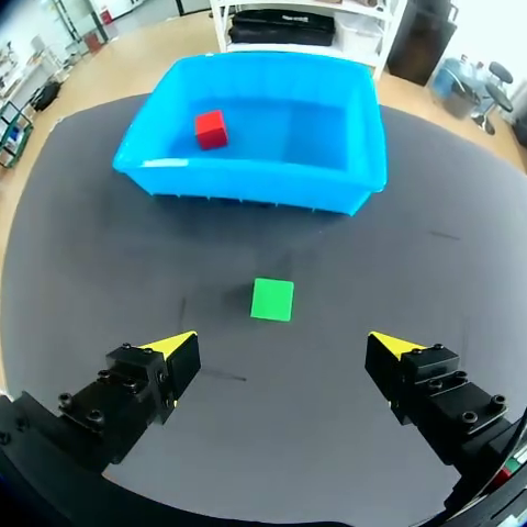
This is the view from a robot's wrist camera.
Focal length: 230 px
Of the two, the green cube @ 271,298 and the red cube @ 211,127, the farther is the red cube.
The direct distance between the green cube @ 271,298 and the box @ 247,181 works out to 4 inches.
Looking through the camera, the box is about 7 inches away.
